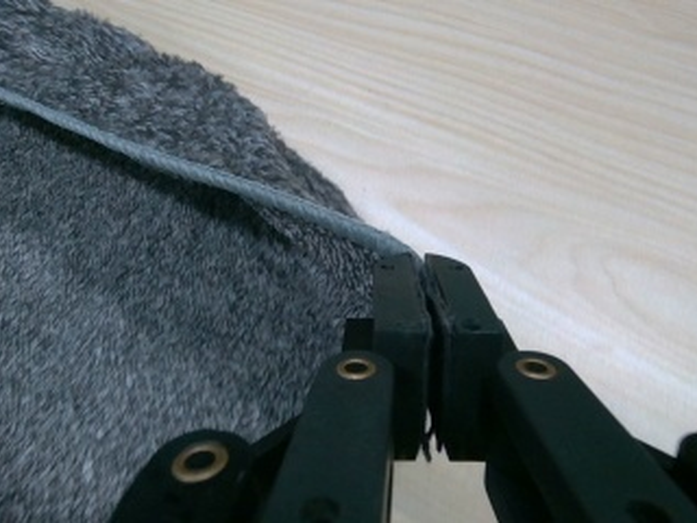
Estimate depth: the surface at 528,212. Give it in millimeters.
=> 200
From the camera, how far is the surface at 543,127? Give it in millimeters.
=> 223
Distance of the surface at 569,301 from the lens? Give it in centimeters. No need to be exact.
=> 18
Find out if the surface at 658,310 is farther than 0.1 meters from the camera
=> yep
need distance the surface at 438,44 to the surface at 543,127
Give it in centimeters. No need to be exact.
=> 8
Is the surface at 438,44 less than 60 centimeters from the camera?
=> yep
